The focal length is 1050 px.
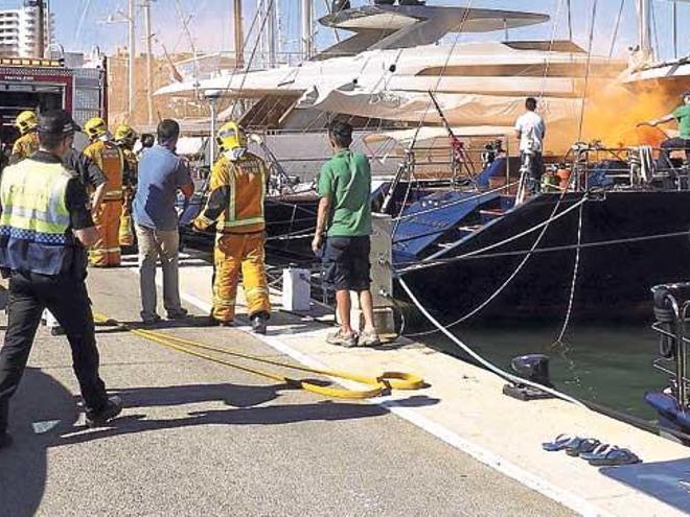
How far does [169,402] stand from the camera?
638 centimetres

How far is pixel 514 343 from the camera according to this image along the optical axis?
13359mm

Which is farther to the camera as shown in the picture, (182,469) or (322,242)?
(322,242)

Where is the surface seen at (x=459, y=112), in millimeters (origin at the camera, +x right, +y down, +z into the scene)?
(2441, -3124, 22574)

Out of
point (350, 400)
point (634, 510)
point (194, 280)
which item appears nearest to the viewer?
point (634, 510)

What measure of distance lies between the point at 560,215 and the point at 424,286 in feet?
6.23

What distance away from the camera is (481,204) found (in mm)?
14305

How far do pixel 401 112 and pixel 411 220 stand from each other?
838cm

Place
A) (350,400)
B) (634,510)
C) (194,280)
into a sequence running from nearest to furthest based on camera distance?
(634,510)
(350,400)
(194,280)

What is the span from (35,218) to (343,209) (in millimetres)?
3141

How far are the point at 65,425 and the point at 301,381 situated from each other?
1.72 metres

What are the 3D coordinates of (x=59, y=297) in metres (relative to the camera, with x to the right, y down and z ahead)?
(-1.47, 0.20, 5.37)

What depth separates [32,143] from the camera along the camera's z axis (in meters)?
12.2

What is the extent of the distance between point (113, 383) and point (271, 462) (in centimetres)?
193

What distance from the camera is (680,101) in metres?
20.6

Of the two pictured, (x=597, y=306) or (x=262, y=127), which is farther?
(x=262, y=127)

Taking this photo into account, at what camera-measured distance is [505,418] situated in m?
6.26

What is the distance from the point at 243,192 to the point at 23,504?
4.27 m

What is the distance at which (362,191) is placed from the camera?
26.5ft

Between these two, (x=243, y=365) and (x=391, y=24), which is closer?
(x=243, y=365)

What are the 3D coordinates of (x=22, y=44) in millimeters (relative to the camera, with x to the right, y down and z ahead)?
(-14995, -9967, 48647)

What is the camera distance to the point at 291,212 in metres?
17.4

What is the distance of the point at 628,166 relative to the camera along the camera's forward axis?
1485 cm
